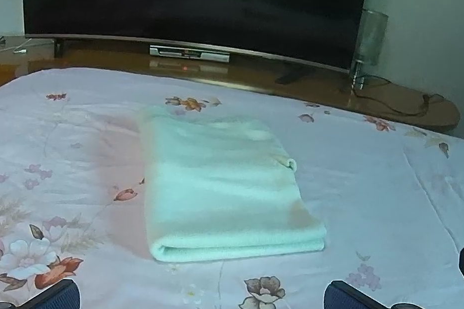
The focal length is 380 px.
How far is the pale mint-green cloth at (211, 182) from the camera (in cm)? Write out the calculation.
Real size ≈ 18.4 cm
Edge pixels: (145, 186), (296, 178)
Size in pixels = √((296 - 145)² + (186 - 178)²) = 151 px
Depth = focal length × real size / size in pixels = 380 × 18.4 / 151 = 46.3 cm
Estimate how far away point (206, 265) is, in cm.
36.5
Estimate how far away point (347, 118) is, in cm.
72.0
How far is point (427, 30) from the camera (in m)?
1.180
